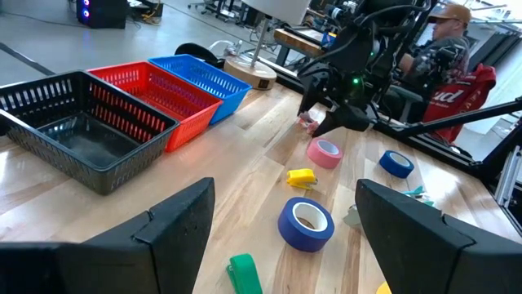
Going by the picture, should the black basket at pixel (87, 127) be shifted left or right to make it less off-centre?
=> Right
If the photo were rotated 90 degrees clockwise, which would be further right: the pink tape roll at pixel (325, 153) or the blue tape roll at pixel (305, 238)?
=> The pink tape roll
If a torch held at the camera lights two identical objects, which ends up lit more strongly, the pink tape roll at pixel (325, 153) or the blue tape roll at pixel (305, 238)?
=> The blue tape roll
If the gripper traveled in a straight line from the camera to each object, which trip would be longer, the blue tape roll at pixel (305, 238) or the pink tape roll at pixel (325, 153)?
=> The pink tape roll
